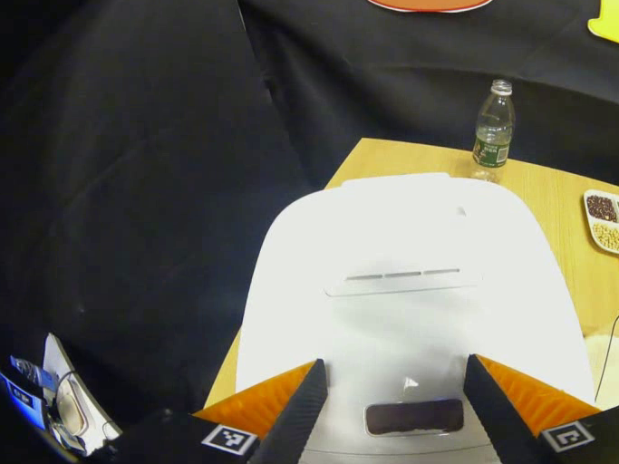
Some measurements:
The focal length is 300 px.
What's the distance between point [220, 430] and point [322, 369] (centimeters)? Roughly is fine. approx. 9 cm
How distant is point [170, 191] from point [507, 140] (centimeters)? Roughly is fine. approx. 65 cm
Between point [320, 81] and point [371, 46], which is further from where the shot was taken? point [320, 81]
